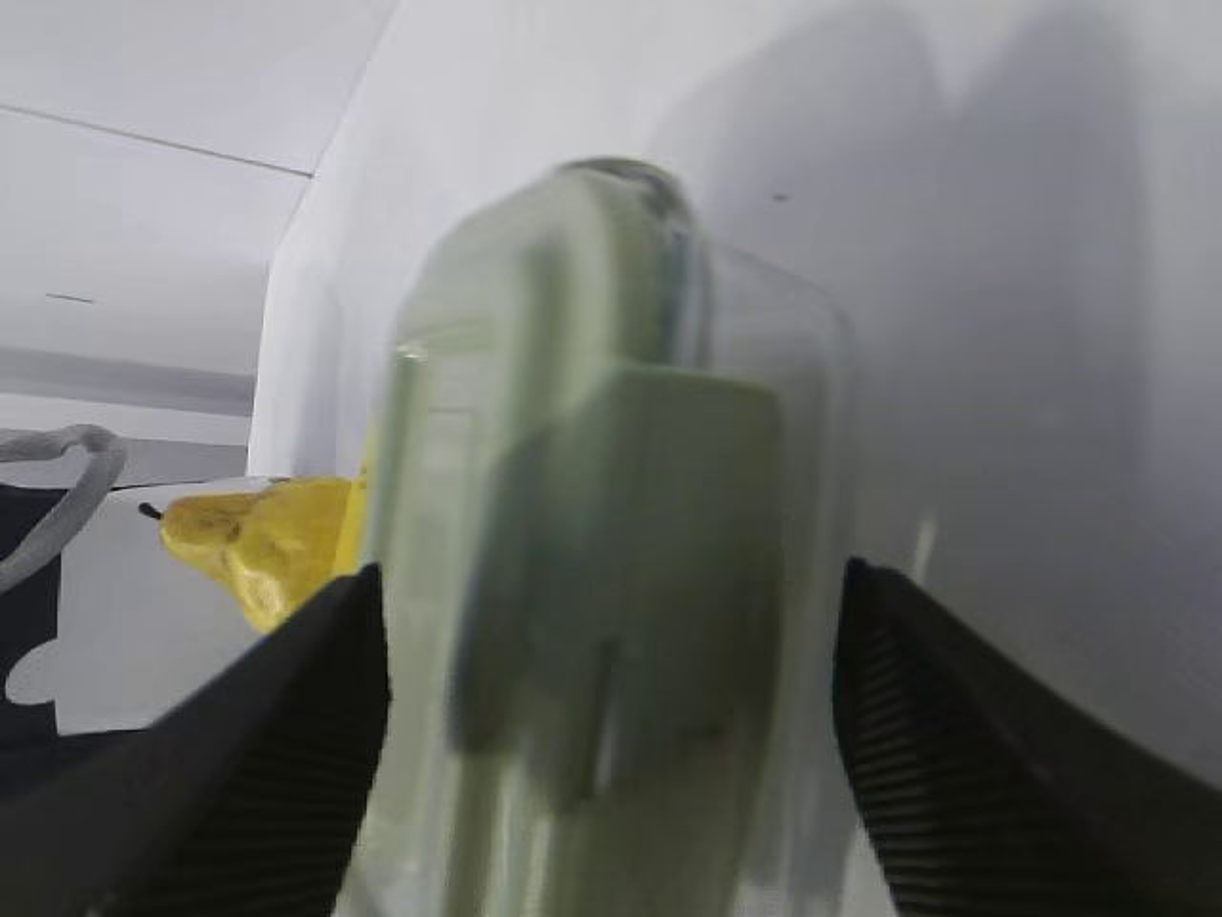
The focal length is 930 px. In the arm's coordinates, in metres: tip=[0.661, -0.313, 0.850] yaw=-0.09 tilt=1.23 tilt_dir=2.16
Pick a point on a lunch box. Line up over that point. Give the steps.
Lunch box: pixel (611, 476)
Where the gripper would land: (606, 619)
Error right in the picture ≈ 0.013 m
Error up in the picture ≈ 0.014 m
Picture right, in the arm's axes = (cos(yaw), sin(yaw)) = (cos(-0.09), sin(-0.09)) = (0.996, -0.090)
Picture up, in the arm's axes = (-sin(yaw), cos(yaw)) = (0.090, 0.996)
Move = error right · picture right + error up · picture up = 0.013 · (0.996, -0.090) + 0.014 · (0.090, 0.996) = (0.014, 0.013) m
Target = tip + move = (0.661, -0.313) + (0.014, 0.013) = (0.675, -0.300) m
Distance to move = √(0.014² + 0.013²) = 0.019 m
Lined up before moving (within 0.02 m)? 0.019 < 0.02, so yes
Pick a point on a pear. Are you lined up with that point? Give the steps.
Pear: pixel (258, 533)
Where the gripper would land: (606, 619)
Error right in the picture ≈ -0.275 m
Error up in the picture ≈ 0.083 m
Picture right, in the arm's axes = (cos(yaw), sin(yaw)) = (cos(-0.09), sin(-0.09)) = (0.996, -0.090)
Picture up, in the arm's axes = (-sin(yaw), cos(yaw)) = (0.090, 0.996)
Move = error right · picture right + error up · picture up = -0.275 · (0.996, -0.090) + 0.083 · (0.090, 0.996) = (-0.266, 0.107) m
Target = tip + move = (0.661, -0.313) + (-0.266, 0.107) = (0.395, -0.206) m
Distance to move = √((-0.266)² + 0.107²) = 0.287 m
Lined up (within 0.02 m)? 0.287 ≥ 0.02, so no
